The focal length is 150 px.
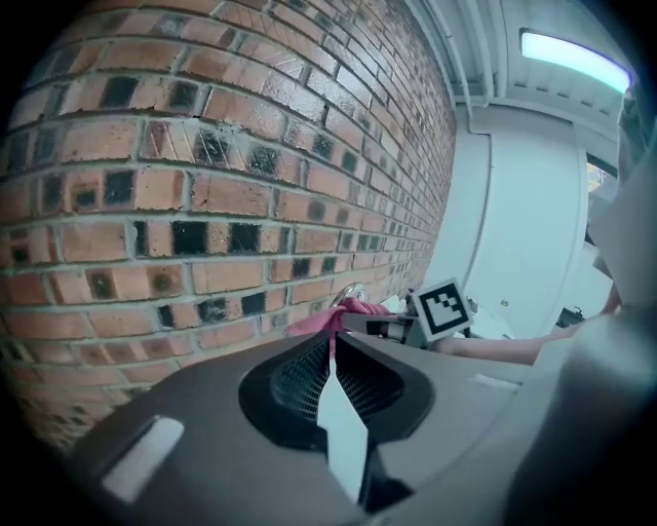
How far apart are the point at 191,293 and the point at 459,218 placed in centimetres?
172.9

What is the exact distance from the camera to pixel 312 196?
27.3 centimetres

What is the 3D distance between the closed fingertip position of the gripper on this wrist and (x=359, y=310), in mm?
142

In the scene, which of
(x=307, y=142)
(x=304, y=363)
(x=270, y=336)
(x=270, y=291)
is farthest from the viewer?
(x=270, y=336)

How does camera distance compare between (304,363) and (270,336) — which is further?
(270,336)

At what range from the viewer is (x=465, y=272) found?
44.14 inches

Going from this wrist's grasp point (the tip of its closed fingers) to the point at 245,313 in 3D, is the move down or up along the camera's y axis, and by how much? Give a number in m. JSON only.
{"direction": "down", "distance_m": 0.046}

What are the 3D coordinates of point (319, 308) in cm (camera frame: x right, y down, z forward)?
(-2.7, 13.1, 40.7)

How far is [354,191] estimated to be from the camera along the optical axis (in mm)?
343

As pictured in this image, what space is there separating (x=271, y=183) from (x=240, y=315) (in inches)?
9.25

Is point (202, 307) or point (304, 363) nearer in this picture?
point (304, 363)

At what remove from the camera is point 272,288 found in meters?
0.283

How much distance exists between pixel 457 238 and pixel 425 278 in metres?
0.484

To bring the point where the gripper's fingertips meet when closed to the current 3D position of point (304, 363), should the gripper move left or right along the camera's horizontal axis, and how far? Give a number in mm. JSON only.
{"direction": "left", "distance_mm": 22}

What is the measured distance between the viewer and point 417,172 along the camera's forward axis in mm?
552

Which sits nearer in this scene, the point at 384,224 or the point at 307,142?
the point at 307,142

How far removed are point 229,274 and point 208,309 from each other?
7.0 cm

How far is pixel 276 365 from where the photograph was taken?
0.064m

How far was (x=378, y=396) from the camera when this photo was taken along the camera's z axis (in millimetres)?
63

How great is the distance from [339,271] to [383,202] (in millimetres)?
250

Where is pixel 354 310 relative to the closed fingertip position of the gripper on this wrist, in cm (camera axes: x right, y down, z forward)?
(3.2, 2.9, 13.4)

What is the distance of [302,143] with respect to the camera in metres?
0.220

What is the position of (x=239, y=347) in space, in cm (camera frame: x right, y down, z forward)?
(-18.6, 18.1, 26.9)

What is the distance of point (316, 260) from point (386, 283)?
0.468 meters

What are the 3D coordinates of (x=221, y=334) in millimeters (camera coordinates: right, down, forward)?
(-199, 135, 234)

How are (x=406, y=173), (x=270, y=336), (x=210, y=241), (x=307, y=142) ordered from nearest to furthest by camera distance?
(x=210, y=241) → (x=307, y=142) → (x=270, y=336) → (x=406, y=173)

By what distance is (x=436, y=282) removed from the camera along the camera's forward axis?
1300 mm
